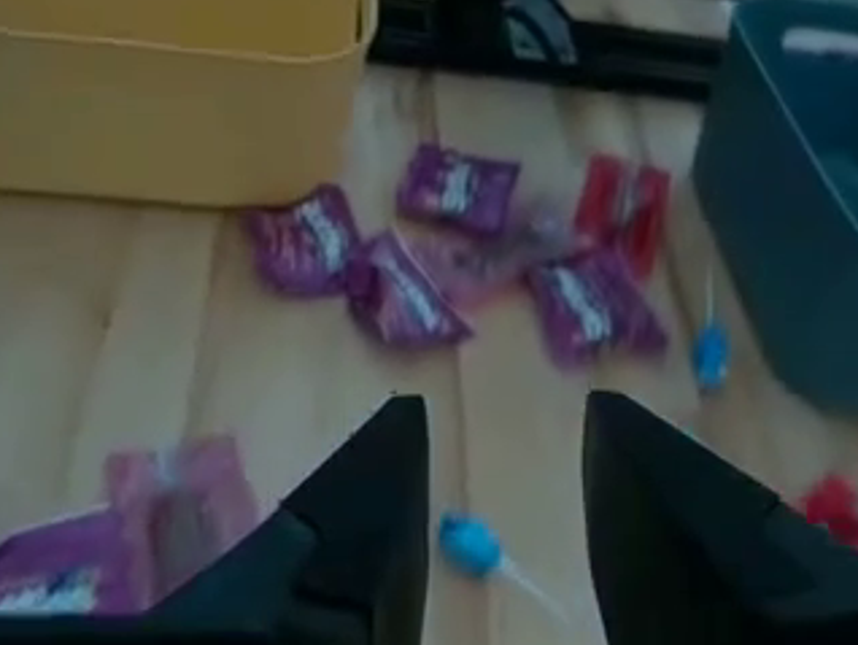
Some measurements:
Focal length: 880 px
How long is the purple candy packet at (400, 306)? around 2.7 inches
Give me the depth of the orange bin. Depth: 17.1 inches.
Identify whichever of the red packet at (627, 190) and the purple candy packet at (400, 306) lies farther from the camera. Looks like the red packet.
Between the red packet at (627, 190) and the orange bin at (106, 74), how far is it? I get 13.3 inches.
